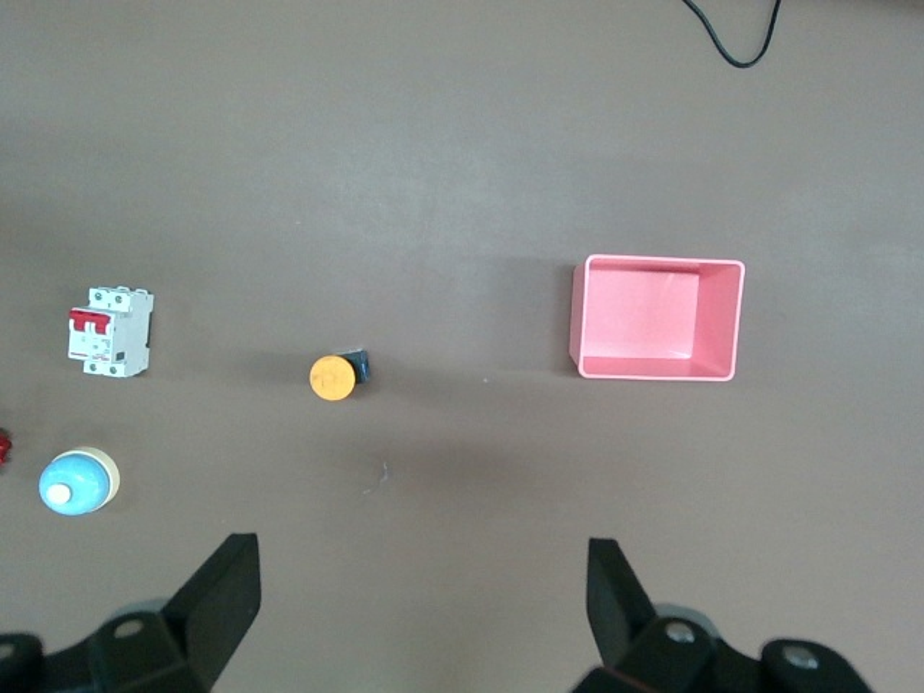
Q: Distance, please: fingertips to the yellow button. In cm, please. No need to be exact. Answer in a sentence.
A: The Euclidean distance from the gripper fingertips to the yellow button is 33 cm.
